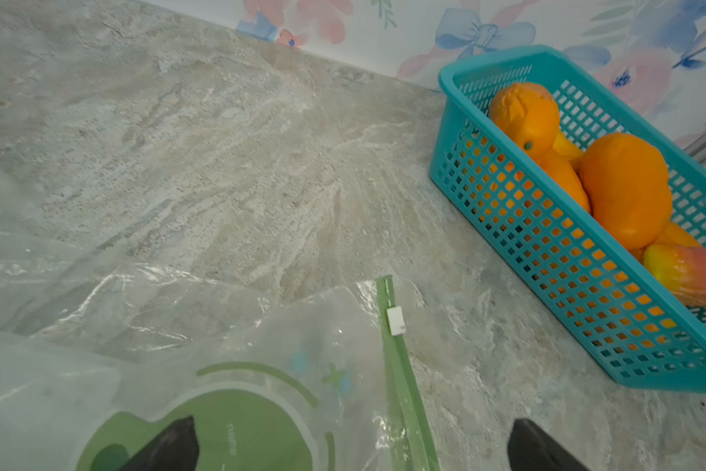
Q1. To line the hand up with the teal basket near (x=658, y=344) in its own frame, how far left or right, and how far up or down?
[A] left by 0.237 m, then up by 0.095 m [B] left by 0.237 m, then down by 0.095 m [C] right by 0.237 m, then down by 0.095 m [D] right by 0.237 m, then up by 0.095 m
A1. [C] right by 0.237 m, then down by 0.095 m

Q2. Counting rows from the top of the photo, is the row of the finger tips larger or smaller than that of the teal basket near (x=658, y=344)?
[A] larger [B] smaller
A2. [A] larger

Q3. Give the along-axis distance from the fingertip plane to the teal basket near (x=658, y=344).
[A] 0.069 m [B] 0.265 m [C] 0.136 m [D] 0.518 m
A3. [C] 0.136 m

